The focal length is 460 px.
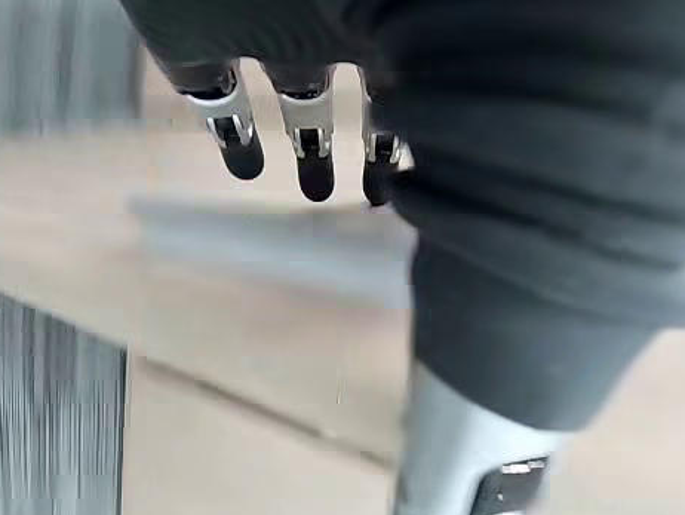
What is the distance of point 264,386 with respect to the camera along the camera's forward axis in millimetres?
102

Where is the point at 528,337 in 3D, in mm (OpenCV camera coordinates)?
(28, 12, 69)

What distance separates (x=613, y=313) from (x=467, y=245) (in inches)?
0.87

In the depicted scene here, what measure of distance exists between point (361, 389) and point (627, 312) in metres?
0.05

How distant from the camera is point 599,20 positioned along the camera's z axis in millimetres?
50

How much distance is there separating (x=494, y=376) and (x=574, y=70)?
44 millimetres

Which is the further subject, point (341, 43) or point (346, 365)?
point (346, 365)

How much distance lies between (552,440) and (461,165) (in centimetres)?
4.9

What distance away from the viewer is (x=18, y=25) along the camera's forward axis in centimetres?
63.6

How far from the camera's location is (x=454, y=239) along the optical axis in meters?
0.07

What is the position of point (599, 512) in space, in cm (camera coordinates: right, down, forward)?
(7.8, 7.7, 13.2)

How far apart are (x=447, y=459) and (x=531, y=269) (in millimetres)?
41

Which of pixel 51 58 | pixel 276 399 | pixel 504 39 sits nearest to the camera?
pixel 504 39

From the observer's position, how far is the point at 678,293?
0.06m

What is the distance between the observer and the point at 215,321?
4.59 inches

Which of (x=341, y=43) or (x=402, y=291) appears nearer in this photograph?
(x=341, y=43)

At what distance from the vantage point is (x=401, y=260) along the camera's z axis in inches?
6.71

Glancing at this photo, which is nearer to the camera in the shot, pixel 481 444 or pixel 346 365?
pixel 481 444

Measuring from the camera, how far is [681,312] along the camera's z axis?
6.1 centimetres

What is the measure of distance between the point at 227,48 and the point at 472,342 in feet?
0.21

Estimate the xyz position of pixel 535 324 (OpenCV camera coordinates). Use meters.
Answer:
(0.029, 0.010, 0.068)

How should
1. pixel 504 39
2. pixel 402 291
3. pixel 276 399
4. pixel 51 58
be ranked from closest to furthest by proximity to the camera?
pixel 504 39 → pixel 276 399 → pixel 402 291 → pixel 51 58

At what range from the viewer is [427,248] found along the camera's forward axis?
0.08 meters
